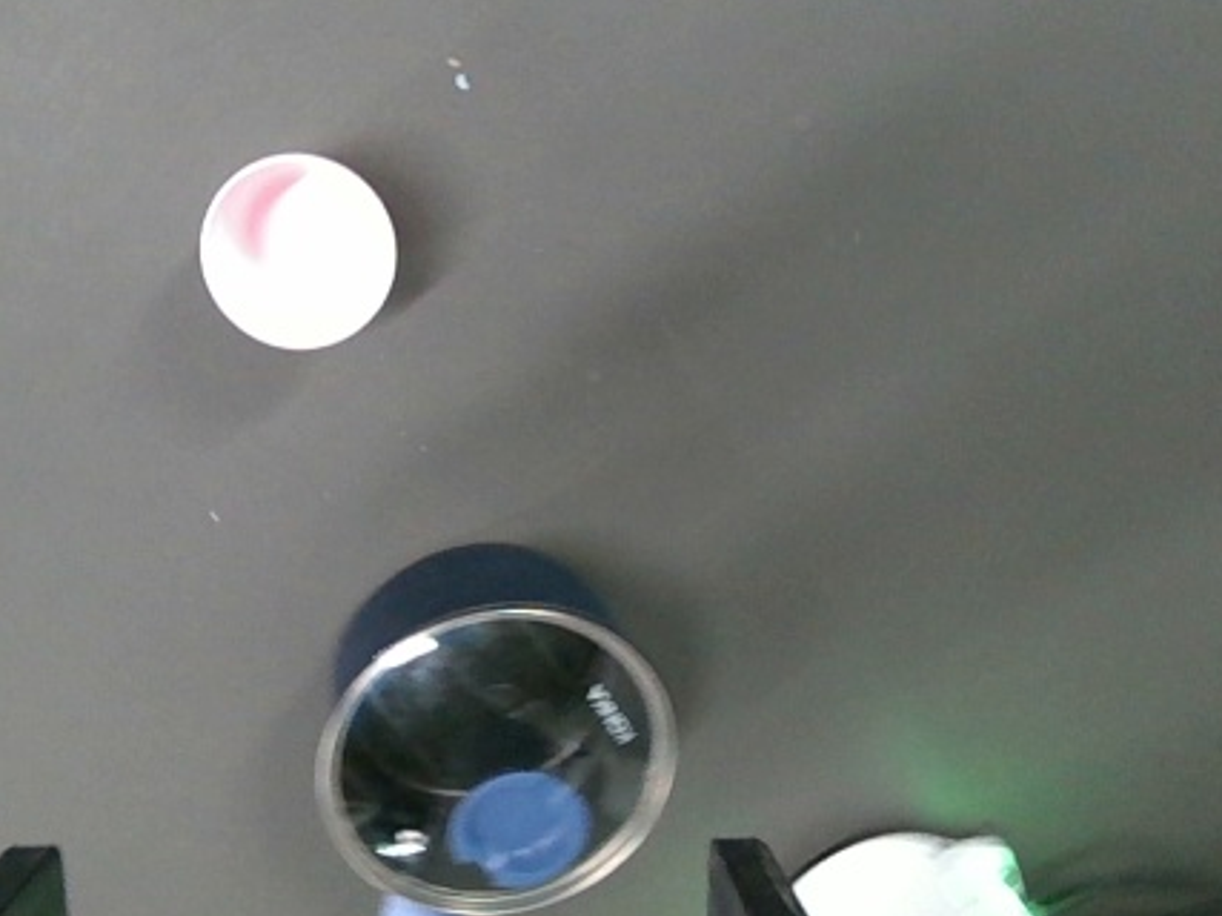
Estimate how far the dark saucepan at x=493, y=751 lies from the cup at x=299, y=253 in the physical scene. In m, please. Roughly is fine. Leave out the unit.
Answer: 0.25
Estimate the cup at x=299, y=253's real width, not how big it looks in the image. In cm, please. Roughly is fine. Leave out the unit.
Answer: 8
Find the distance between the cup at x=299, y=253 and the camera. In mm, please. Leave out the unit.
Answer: 474
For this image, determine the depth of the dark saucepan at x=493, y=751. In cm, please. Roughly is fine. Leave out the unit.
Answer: 53
